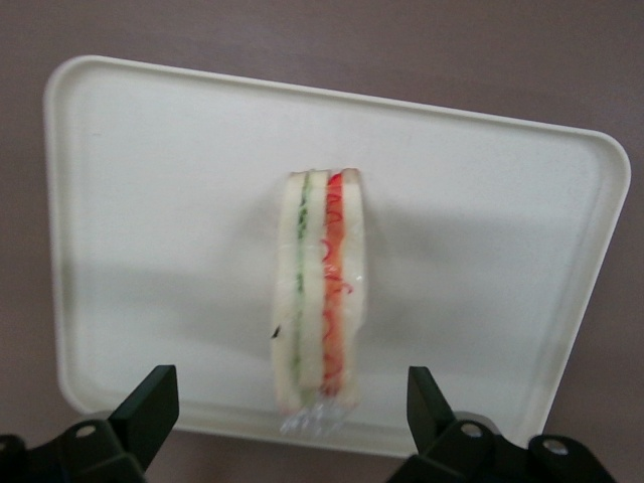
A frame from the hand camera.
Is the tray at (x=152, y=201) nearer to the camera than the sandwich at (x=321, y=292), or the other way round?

The sandwich.

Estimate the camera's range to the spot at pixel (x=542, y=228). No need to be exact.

Approximately 11 in.

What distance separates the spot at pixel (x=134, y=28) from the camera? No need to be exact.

Approximately 10 in.

